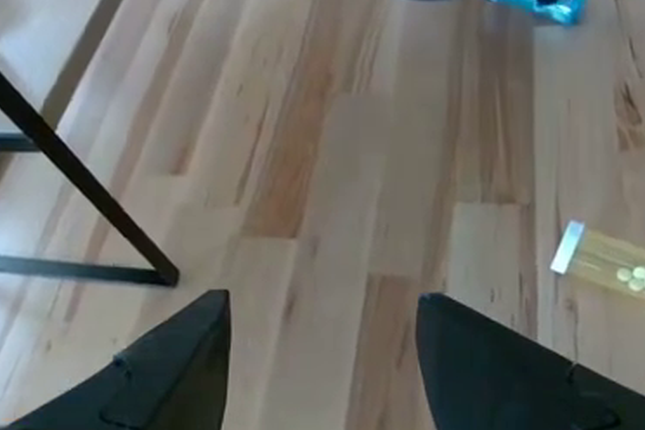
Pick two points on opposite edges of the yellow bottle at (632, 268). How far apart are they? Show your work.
True span ≈ 2.4 cm
Edges: (623, 293), (640, 249)
Apparent span = √((640 − 623)² + (293 − 249)²) = 47 px
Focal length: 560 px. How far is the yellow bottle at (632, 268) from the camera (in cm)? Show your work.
Depth = focal length × true span ÷ apparent span = 560 × 2.4 ÷ 47 = 28.6 cm
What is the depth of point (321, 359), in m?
0.295
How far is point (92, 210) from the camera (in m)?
0.394
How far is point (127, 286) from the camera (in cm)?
35.2
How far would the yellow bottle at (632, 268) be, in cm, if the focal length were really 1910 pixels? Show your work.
Depth = focal length × true span ÷ apparent span = 1910 × 2.4 ÷ 47 = 97.5 cm
